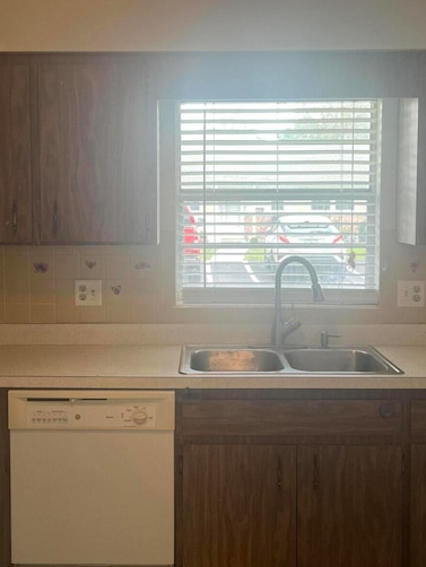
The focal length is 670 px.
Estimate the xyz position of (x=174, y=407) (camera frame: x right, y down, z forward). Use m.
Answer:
(-0.15, 0.46, 2.54)

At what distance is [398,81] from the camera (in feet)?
9.19

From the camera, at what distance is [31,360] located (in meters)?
2.75

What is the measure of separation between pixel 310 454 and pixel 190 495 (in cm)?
48

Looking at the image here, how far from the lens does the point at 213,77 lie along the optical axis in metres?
2.82

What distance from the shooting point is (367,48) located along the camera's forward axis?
9.04 feet

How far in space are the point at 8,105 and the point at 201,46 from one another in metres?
0.84

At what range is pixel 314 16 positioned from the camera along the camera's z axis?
9.01 ft

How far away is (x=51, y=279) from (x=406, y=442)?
1.67 m

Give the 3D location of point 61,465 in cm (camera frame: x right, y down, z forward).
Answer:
(-57, 69, 256)

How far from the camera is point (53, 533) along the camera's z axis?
2590 mm

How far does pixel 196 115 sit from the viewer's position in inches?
120

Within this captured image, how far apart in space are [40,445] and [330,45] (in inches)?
78.2

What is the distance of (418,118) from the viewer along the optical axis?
9.16 ft

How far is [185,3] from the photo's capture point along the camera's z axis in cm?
273

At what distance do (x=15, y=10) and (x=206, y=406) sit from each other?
179 centimetres

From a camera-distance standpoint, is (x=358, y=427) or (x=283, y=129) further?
(x=283, y=129)

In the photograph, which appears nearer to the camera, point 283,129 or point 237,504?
point 237,504

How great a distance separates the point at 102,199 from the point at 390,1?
1457 millimetres

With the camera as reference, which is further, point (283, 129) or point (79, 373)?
point (283, 129)

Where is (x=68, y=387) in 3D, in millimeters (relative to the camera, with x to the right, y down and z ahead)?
(-545, 391, 2525)
